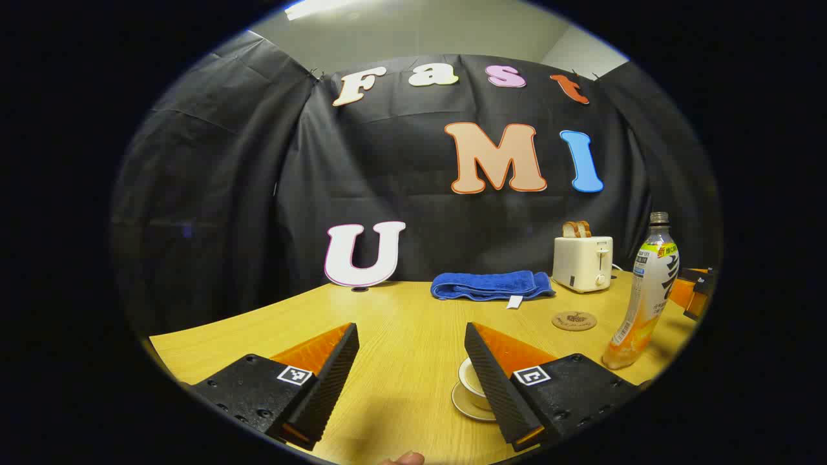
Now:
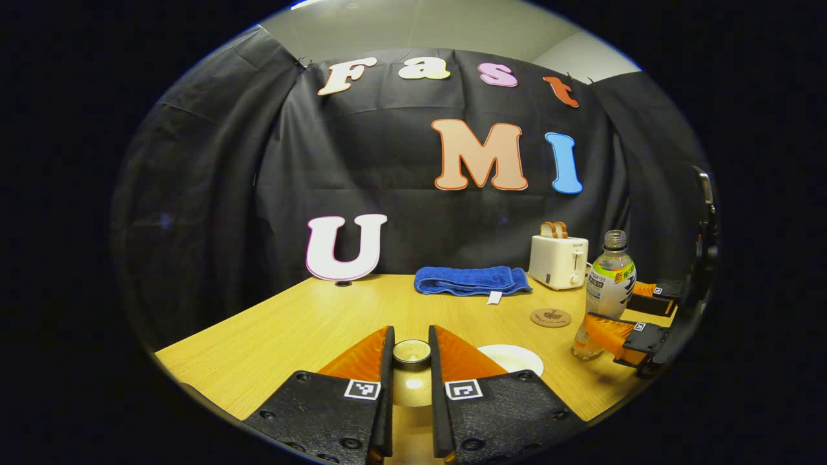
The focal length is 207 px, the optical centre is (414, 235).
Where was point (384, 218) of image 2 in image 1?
[402, 225]
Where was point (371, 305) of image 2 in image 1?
[384, 309]
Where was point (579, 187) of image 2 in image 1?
[599, 185]
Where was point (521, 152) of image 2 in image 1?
[537, 151]
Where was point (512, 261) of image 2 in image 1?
[534, 265]
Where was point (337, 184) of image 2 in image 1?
[356, 192]
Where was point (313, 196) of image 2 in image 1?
[332, 205]
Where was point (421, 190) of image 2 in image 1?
[438, 195]
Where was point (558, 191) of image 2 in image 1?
[578, 190]
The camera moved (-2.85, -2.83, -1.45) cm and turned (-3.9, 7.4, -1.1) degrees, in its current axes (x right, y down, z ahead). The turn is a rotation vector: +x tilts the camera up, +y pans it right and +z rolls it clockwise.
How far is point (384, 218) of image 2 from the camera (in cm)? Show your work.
In image 1: (402, 225)
Lens distortion: small
Without the rotation = (402, 225) rotated by (3.9, -7.4, 1.1) degrees = (375, 210)
Parallax in x = 375 - 384 = -9 px, too small to triangulate
Estimated depth: about 82.9 cm
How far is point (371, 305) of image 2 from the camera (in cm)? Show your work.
In image 1: (384, 309)
Lens distortion: too large to triangulate
Estimated depth: about 46.9 cm
